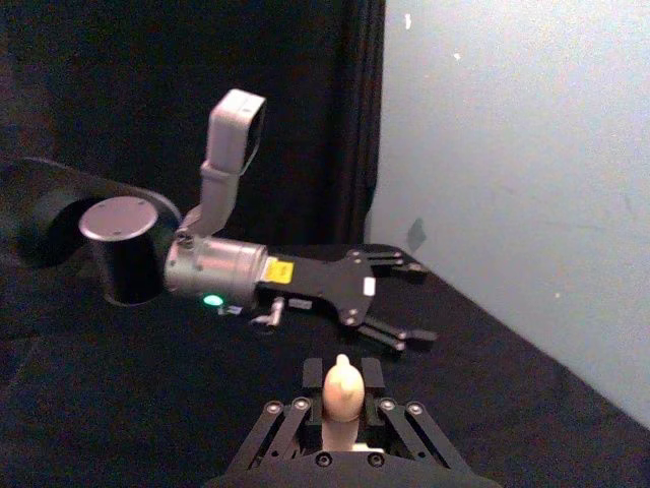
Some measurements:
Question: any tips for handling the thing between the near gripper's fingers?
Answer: keep a gentle, steady grip on its sides and avoid squeezing hard in case it's soft or fragile.

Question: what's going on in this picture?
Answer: a gripper in the foreground is holding a pale, rounded object upright, while another robot arm with an open gripper sits over a black cloth next to a light wall.

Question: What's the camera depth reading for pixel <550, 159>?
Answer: 49.1 cm

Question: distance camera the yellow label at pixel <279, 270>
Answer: 34.2 cm

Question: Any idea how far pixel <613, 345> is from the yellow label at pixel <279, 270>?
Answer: 36.9 cm

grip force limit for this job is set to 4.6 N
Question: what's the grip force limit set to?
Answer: it's set to 4.6 N.

